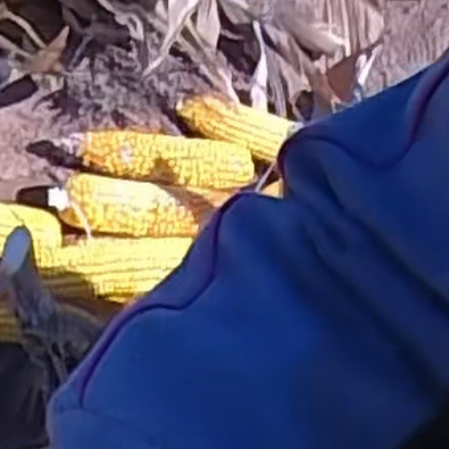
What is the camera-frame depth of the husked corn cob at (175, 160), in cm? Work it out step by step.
Edges: (74, 150), (255, 171)
Actual size across the view: about 18.2 cm
Apparent size = sqrt((255 - 74)^2 + (171 - 150)^2) = 182 px
Focal length: about 950 px
Depth = focal length * actual size / apparent size = 950 * 18.2 / 182 = 95.0 cm
